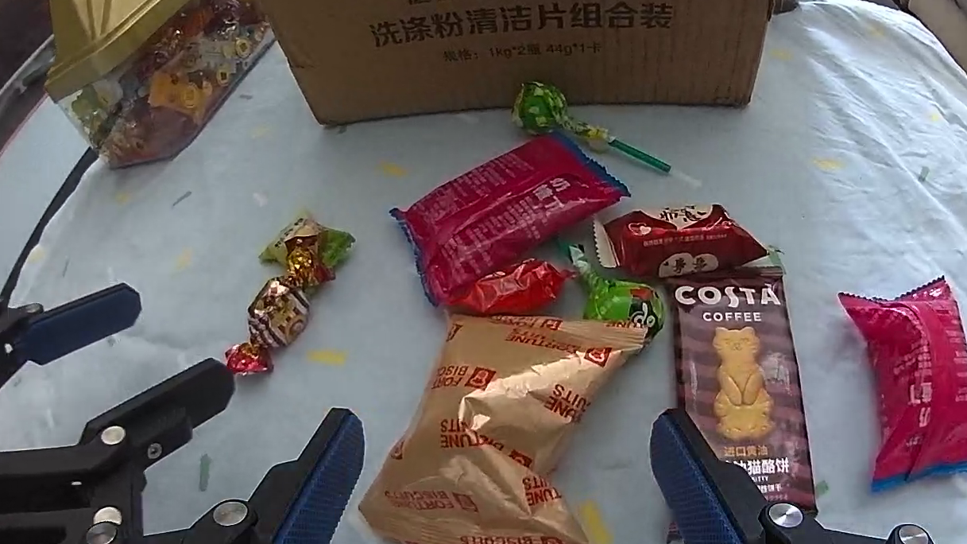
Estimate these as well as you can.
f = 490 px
how long the red packet at column 508, row 219 is (mm)? Tell me briefly. Answer: I'd say 81 mm.
In this picture, how far from the camera is the red packet at column 508, row 219 (mm)? Tell me briefly. Answer: Depth: 172 mm.
how far is the pink packet at column 918, row 386 from the green lollipop at column 548, row 111 in real life
(in mm) Tell me briefly. Answer: Roughly 180 mm.
Can you tell how far the Costa Coffee biscuit pack at column 735, row 370 is from the camera (mm)? Tell me briefly. Answer: Depth: 139 mm.
